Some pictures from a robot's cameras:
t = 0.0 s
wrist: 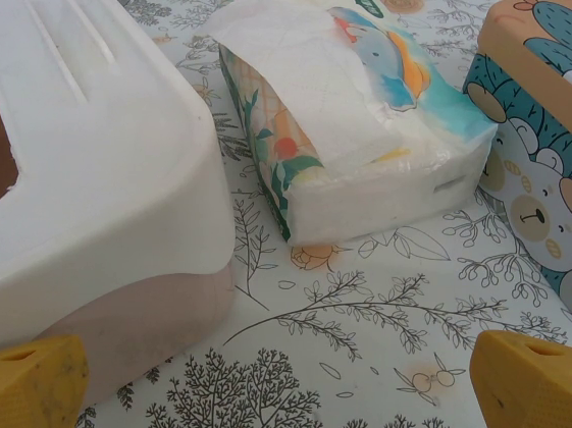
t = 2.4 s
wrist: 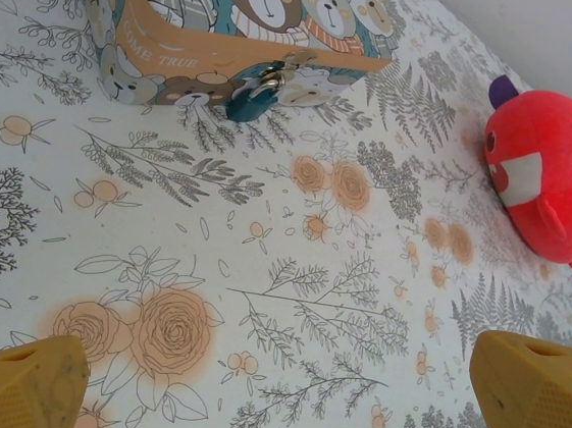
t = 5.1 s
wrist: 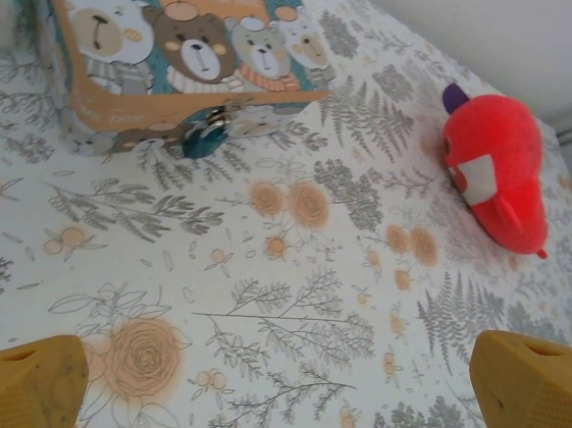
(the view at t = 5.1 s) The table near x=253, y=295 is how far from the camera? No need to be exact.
276 millimeters or so.
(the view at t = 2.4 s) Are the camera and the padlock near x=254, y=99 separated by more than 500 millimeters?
no
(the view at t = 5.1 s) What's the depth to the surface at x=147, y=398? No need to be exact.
216 millimeters.
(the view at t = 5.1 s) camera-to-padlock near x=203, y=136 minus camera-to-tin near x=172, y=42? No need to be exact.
Roughly 48 millimeters farther from the camera.
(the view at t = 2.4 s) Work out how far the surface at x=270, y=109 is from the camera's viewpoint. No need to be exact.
The depth is 280 millimeters.
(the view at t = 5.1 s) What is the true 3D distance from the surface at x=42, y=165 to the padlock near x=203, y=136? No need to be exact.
Approximately 96 millimeters.
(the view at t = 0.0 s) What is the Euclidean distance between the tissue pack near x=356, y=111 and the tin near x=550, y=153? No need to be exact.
80 millimeters
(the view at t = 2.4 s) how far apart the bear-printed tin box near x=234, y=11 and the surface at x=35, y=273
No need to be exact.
About 146 millimeters apart.
